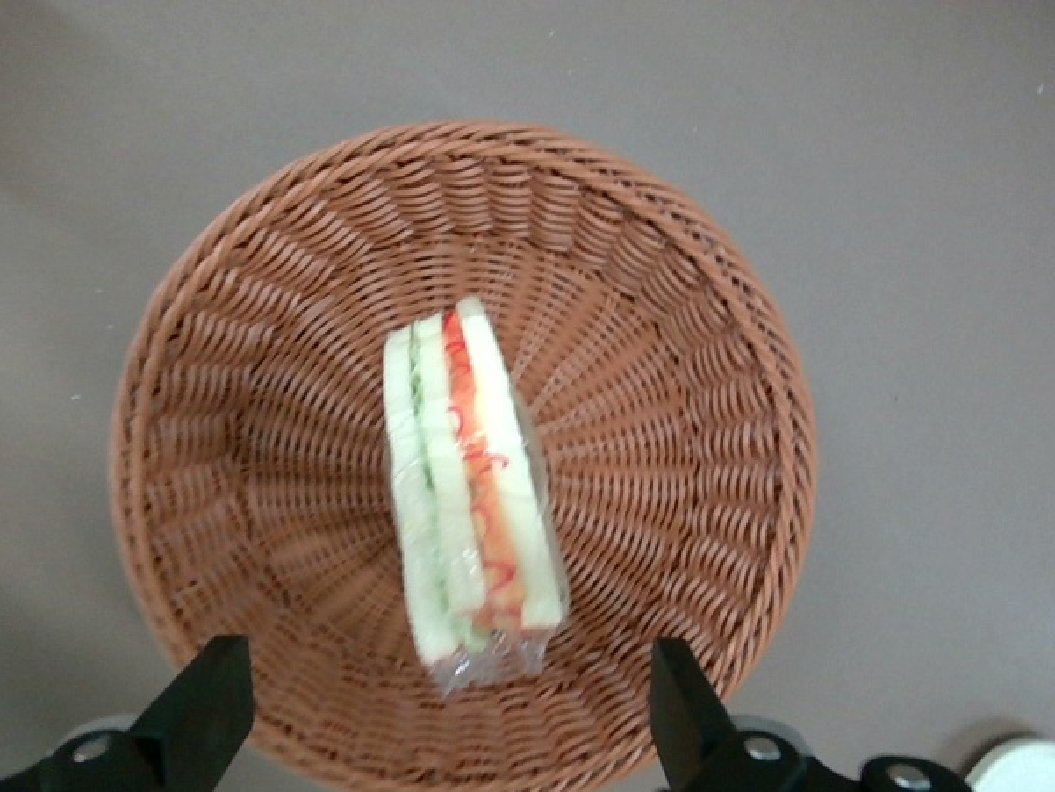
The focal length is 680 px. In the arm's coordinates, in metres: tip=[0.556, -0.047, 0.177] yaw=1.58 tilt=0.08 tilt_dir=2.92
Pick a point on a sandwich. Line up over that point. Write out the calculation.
Sandwich: pixel (467, 494)
Where the gripper would land: (464, 583)
Error right in the image ≈ 0.000 m
Error up in the image ≈ 0.024 m
Image right, in the arm's axes = (cos(yaw), sin(yaw)) = (cos(1.58), sin(1.58)) = (-0.009, 1.000)
Image up, in the arm's axes = (-sin(yaw), cos(yaw)) = (-1.000, -0.009)
Move = error right · image right + error up · image up = 0.000 · (-0.009, 1.000) + 0.024 · (-1.000, -0.009) = (-0.024, 0.000) m
New position = tip + move = (0.556, -0.047) + (-0.024, 0.000) = (0.532, -0.047) m
Length of the move = √((-0.024)² + 0.000²) = 0.024 m
Lined up already (within 0.02 m)? 0.024 ≥ 0.02, so no
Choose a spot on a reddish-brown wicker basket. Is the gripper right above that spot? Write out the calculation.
Reddish-brown wicker basket: pixel (678, 352)
Where the gripper would land: (464, 583)
Error right in the image ≈ 0.096 m
Error up in the image ≈ 0.074 m
Image right, in the arm's axes = (cos(yaw), sin(yaw)) = (cos(1.58), sin(1.58)) = (-0.009, 1.000)
Image up, in the arm's axes = (-sin(yaw), cos(yaw)) = (-1.000, -0.009)
Move = error right · image right + error up · image up = 0.096 · (-0.009, 1.000) + 0.074 · (-1.000, -0.009) = (-0.075, 0.095) m
New position = tip + move = (0.556, -0.047) + (-0.075, 0.095) = (0.481, 0.048) m
Length of the move = √((-0.075)² + 0.095²) = 0.121 m
Lined up (within 0.02 m)? 0.121 ≥ 0.02, so no
